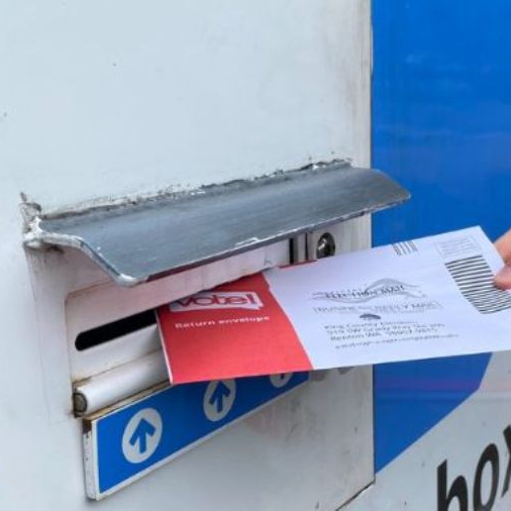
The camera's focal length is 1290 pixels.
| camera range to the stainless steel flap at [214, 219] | 0.791 m |
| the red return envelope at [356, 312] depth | 0.843 m |
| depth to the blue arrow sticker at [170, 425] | 0.830 m |
